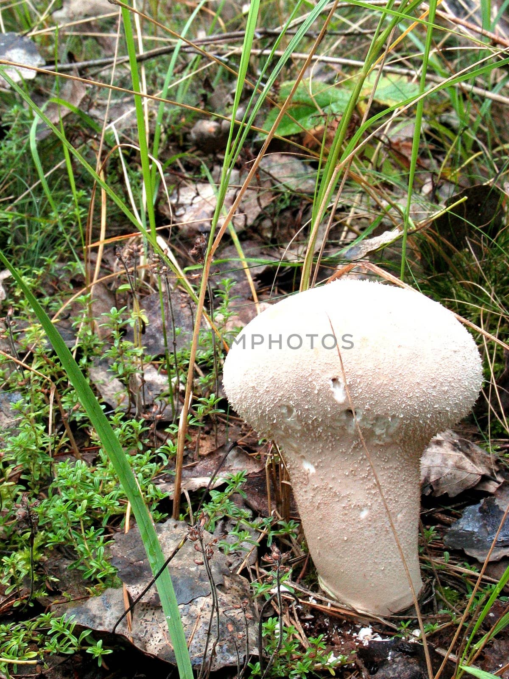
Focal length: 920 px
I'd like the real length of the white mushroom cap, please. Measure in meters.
around 0.095 metres
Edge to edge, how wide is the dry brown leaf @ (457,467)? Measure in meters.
Looks like 0.029 metres.
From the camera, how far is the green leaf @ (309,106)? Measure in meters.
About 0.447 metres from the camera.
